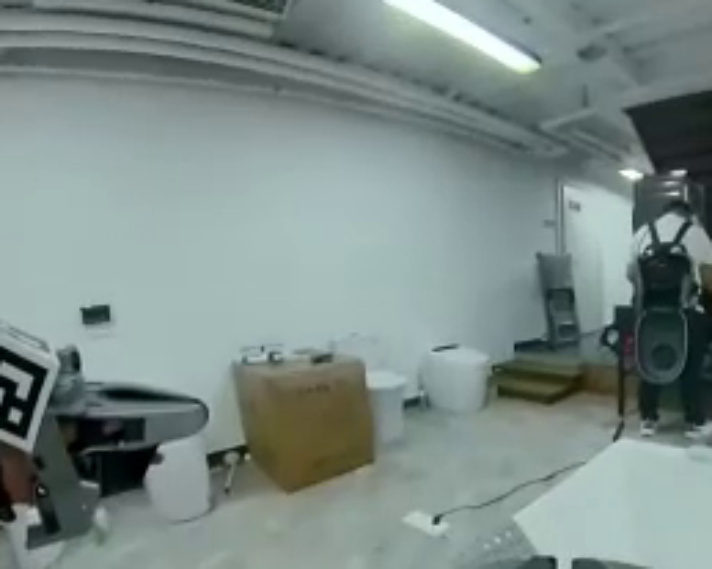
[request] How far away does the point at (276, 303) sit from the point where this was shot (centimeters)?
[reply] Its depth is about 316.0 cm.
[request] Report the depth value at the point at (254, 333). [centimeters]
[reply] The camera is 307.7 cm from the point at (254, 333).
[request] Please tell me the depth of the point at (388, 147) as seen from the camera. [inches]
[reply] That's 142.1 in.
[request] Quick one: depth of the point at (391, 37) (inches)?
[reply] It's 115.9 in away.
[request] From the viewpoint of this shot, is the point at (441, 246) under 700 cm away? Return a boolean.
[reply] true
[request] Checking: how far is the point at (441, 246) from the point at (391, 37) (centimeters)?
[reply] Around 175.1 cm, point to point.
